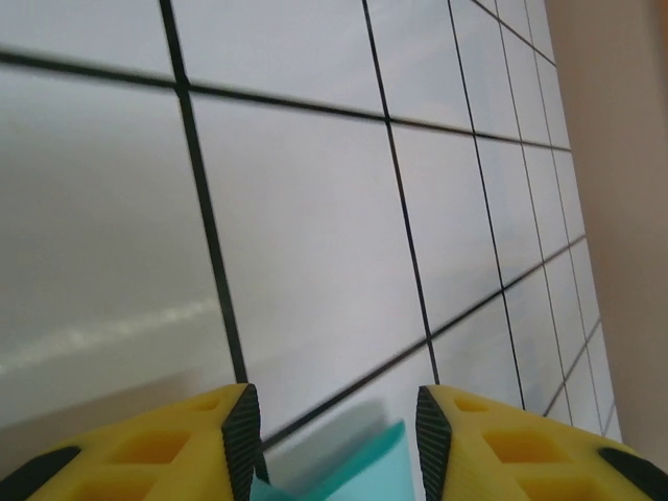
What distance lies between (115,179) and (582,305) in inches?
18.07

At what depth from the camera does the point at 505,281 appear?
0.267 metres

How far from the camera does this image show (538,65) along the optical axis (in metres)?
0.413

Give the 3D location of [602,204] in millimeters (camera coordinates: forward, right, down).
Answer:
(508, 336, -61)

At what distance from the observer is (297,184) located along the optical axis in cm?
13.6

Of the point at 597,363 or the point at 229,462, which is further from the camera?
the point at 597,363

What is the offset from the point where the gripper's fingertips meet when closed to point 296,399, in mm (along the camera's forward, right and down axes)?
(31, -12, 10)

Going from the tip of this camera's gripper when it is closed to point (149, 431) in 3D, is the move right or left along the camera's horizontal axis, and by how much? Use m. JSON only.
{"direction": "left", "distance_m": 0.033}

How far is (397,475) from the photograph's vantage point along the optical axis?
14.1cm

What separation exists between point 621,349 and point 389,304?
1.677 feet

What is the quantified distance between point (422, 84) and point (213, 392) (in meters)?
0.188

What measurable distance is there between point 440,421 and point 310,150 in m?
0.098

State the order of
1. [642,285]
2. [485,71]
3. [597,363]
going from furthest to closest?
[642,285]
[597,363]
[485,71]

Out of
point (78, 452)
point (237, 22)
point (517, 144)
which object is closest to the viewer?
point (78, 452)

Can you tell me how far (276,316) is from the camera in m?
0.123

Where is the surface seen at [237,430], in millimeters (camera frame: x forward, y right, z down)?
(82, -19, 35)

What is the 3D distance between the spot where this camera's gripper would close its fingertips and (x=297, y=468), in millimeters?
43

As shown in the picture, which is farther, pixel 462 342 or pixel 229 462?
pixel 462 342

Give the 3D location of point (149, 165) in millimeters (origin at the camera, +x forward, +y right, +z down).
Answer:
(100, -44, -21)

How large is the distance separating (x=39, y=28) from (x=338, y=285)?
0.345 feet

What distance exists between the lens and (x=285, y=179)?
0.133 m

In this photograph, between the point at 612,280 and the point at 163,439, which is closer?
the point at 163,439

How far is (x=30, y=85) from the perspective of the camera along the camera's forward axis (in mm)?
83

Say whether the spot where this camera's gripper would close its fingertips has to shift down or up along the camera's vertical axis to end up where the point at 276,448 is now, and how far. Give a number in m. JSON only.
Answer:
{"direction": "down", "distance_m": 0.021}

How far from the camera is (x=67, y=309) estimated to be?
83mm

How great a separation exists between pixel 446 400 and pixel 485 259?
183 millimetres

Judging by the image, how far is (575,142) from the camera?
512mm
